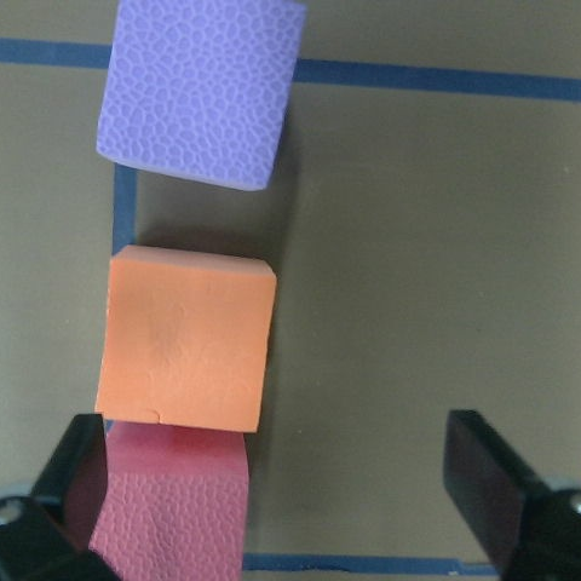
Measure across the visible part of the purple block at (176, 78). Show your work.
Physical size ≈ 5.8 cm
Opposite edges: (109, 66), (287, 98)
Size in the image = √((287 - 109)² + (98 - 66)²) = 181 px
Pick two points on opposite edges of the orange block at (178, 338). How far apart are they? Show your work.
Physical size ≈ 5.8 cm
Opposite edges: (107, 331), (267, 347)
Size in the image = √((267 - 107)² + (347 - 331)²) = 161 px
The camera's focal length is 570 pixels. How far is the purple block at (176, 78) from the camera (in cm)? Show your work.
Distance from the camera = focal length · physical size / size in the image = 570 · 5.8 / 181 = 18.3 cm
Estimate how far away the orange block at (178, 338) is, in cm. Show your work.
Distance from the camera = focal length · physical size / size in the image = 570 · 5.8 / 161 = 20.5 cm
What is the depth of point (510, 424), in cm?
27.7
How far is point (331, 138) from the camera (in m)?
0.250
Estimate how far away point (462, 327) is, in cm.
26.7
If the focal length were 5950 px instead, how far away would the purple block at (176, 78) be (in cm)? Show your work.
Distance from the camera = focal length · physical size / size in the image = 5950 · 5.8 / 181 = 190.7 cm
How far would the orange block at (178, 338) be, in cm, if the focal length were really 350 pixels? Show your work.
Distance from the camera = focal length · physical size / size in the image = 350 · 5.8 / 161 = 12.6 cm
